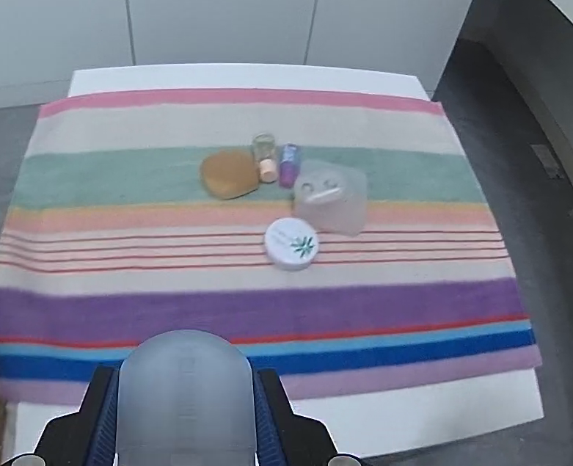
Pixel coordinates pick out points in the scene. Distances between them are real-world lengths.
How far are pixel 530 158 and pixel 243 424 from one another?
5.284 ft

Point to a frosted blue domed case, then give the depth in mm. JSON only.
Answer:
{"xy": [182, 409], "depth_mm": 105}

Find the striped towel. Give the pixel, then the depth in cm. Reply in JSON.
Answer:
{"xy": [258, 299], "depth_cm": 43.9}

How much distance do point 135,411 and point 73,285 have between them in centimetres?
34.8

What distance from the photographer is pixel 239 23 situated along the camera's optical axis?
107.8 cm

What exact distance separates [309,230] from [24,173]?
1.121ft

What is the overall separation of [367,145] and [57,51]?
3.004 feet

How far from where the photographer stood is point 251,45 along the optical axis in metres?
1.146

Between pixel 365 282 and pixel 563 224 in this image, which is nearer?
pixel 365 282

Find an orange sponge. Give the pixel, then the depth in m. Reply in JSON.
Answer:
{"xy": [228, 172], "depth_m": 0.502}

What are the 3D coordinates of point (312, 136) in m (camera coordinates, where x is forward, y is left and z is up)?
(0.582, -0.037, 0.126)

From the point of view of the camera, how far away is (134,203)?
47.4cm

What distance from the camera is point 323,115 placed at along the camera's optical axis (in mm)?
608

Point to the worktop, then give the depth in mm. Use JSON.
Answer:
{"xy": [442, 418], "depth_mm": 405}

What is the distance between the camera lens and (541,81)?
1523 millimetres

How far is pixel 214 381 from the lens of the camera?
0.365 ft

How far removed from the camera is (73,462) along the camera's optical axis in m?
0.072

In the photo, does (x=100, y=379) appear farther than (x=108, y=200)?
No

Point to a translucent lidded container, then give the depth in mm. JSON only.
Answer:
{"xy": [327, 198], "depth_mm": 475}

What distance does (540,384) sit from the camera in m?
0.954

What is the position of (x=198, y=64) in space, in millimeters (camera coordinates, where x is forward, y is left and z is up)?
(632, 121, 252)

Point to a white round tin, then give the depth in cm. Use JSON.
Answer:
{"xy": [290, 244], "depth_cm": 46.1}

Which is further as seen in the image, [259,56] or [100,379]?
[259,56]
